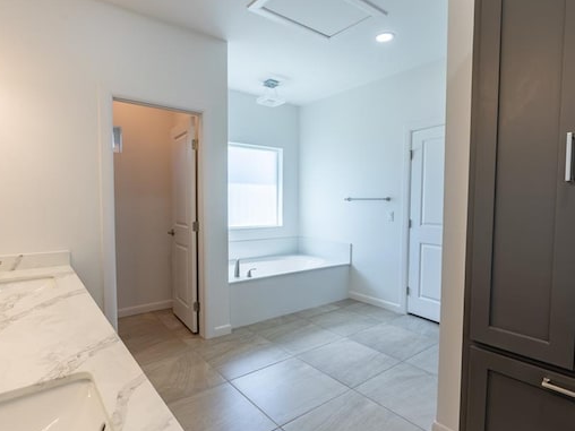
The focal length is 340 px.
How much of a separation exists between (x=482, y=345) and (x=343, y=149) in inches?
135

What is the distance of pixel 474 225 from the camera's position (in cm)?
130

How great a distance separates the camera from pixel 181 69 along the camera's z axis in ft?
9.31

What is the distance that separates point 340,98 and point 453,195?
312cm

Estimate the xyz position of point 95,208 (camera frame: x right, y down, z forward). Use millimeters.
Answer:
(-1382, -48, 2486)

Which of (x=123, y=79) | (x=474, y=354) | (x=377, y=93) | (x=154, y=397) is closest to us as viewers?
(x=154, y=397)

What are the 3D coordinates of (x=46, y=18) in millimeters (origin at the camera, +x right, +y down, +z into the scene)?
(-1576, -1291, 2290)

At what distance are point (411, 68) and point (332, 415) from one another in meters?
3.38

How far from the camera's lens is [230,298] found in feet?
10.9

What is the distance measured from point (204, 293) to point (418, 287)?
226 cm

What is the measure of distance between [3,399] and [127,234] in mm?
3133

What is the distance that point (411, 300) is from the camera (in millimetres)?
3740

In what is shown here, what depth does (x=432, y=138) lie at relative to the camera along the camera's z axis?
3.50 meters

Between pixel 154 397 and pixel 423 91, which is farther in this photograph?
pixel 423 91

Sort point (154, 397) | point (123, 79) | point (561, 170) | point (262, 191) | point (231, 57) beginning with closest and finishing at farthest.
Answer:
1. point (154, 397)
2. point (561, 170)
3. point (123, 79)
4. point (231, 57)
5. point (262, 191)

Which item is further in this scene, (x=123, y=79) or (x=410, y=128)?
(x=410, y=128)

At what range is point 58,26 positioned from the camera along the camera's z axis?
233 centimetres

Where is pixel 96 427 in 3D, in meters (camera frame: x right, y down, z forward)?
(-0.44, 0.49, 0.78)

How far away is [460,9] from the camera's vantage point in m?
1.64

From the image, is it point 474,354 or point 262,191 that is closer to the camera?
point 474,354

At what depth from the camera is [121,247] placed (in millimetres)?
3718

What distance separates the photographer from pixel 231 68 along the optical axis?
3.70 metres

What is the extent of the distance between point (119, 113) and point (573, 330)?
4.01m
